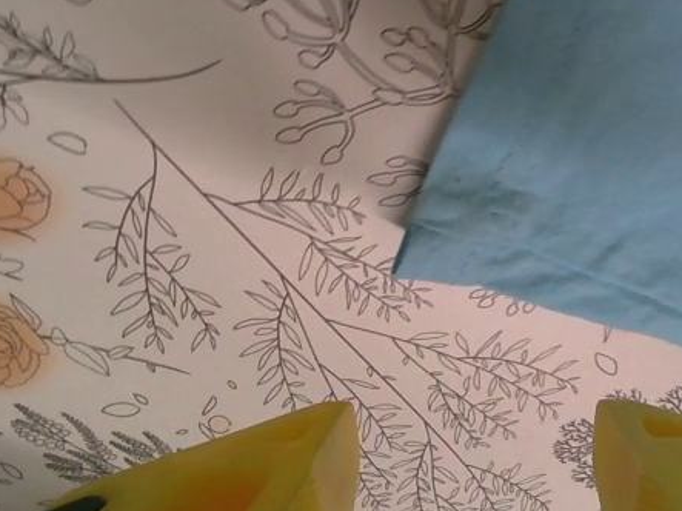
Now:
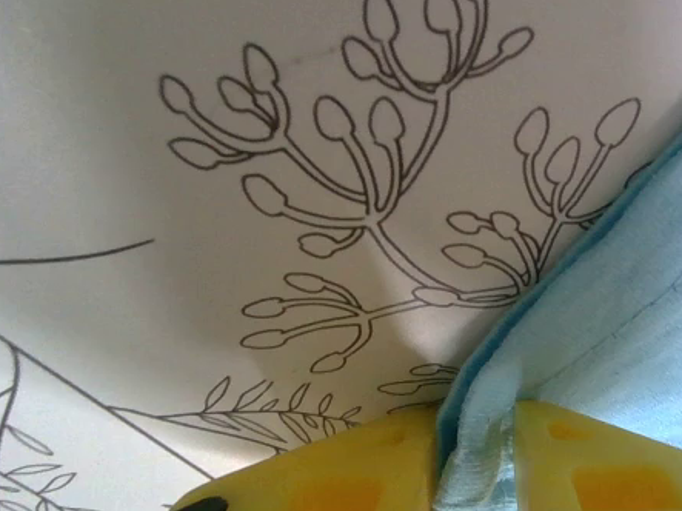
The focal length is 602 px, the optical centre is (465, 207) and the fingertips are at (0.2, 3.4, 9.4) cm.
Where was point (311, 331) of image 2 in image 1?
[316, 127]
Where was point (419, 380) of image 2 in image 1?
[394, 172]
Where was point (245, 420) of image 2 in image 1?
[287, 209]
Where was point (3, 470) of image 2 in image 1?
[150, 248]
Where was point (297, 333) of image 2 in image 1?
[308, 129]
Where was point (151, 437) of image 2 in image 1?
[232, 224]
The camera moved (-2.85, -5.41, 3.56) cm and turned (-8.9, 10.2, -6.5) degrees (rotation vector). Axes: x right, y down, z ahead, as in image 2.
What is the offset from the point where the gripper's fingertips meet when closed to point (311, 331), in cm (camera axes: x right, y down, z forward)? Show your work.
Match in image 1: (316, 127)
Lens distortion: small
Corrected for the turn = (316, 127) rotated by (8.9, -10.2, 6.5) degrees = (205, -4)
Parallax in y = -4 - 331 = -335 px
Pixels from centre = -4 - 207 = -211 px
Depth = (focal length · move down - pixels from centre · move ahead) / parallax = (602 · (-5.41) - (-211) · 3.56) / (-335) = (-3256.82 - (-751.16)) / (-335) = -2505.66 / (-335) = 7.5 cm
Right of the camera = (x - centre x) · depth / focal length = (311 - 465) · 7.5 / 602 = -1.9 cm
Down from the camera = (y - centre y) · depth / focal length = (331 - 207) · 7.5 / 602 = 1.5 cm
From the fingertips = (right, down, depth) - fingertips = (-1.9, 1.5, 7.5) - (0.2, 3.4, 9.4) = (-2.1, -1.9, -1.9) cm
Would closing now pinch that exact spot? no
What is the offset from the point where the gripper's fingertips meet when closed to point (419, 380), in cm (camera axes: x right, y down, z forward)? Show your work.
Match in image 1: (394, 172)
Lens distortion: small
Corrected for the turn = (394, 172) rotated by (8.9, -10.2, 6.5) degrees = (289, 59)
Parallax in y = 59 - 380 = -321 px
Pixels from centre = 59 - 207 = -148 px
Depth = (focal length · move down - pixels from centre · move ahead) / parallax = (602 · (-5.41) - (-148) · 3.56) / (-321) = (-3256.82 - (-526.88)) / (-321) = -2729.94 / (-321) = 8.5 cm
Right of the camera = (x - centre x) · depth / focal length = (419 - 465) · 8.5 / 602 = -0.6 cm
Down from the camera = (y - centre y) · depth / focal length = (380 - 207) · 8.5 / 602 = 2.4 cm
From the fingertips = (right, down, depth) - fingertips = (-0.6, 2.4, 8.5) - (0.2, 3.4, 9.4) = (-0.8, -1.0, -0.9) cm
Would closing now pinch that exact spot? maybe
